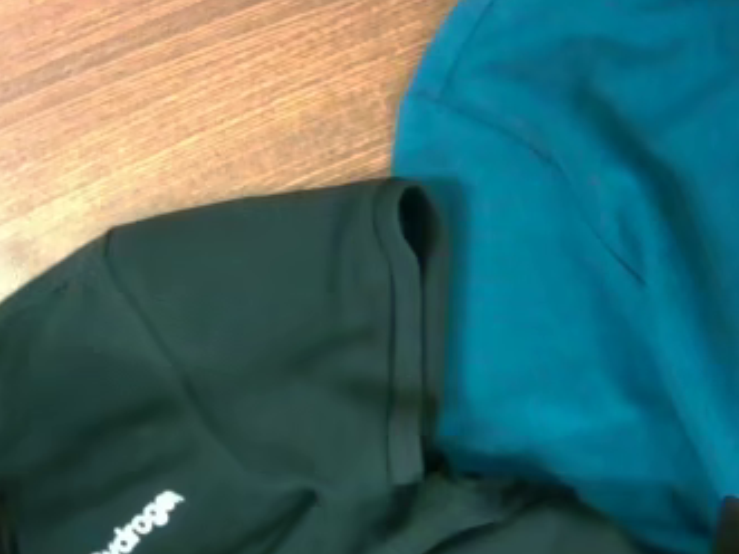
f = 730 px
* **real distance point (496,400) to point (713,220):** 0.12 meters.
* **point (496,400) camera range:** 0.33 meters.
* **front-most of point (240,14), point (735,90):** Point (735,90).
* **spatial distance point (572,99) to point (512,354):** 0.12 meters.
* **sensor-to-point (512,354) distance:** 0.33 meters.
* **estimated depth of point (572,99):** 0.33 meters.
